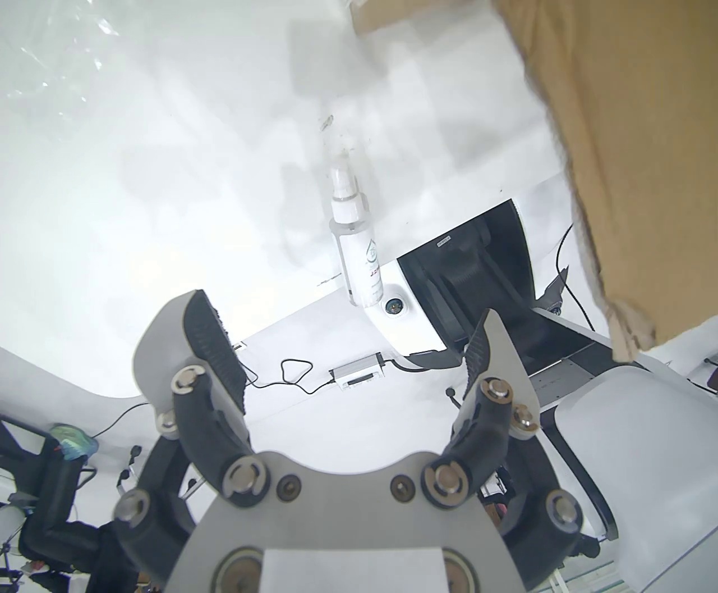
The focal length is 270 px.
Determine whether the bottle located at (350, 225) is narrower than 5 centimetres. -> Yes
